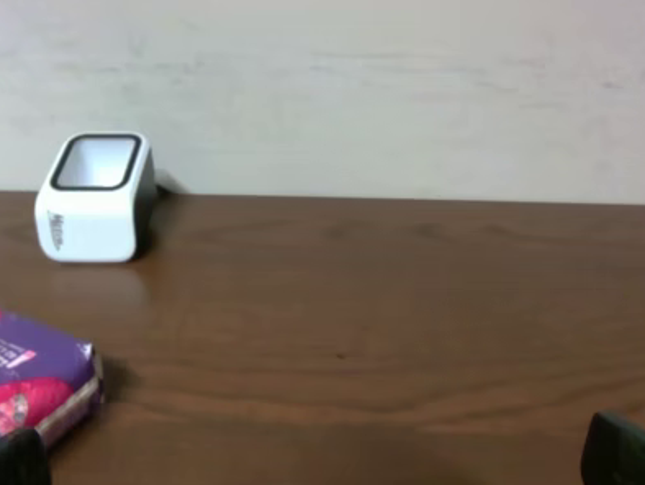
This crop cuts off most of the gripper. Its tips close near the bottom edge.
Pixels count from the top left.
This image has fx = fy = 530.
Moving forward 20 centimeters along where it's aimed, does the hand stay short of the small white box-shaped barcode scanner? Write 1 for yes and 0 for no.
1

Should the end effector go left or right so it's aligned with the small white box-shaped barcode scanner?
I'm going with left.

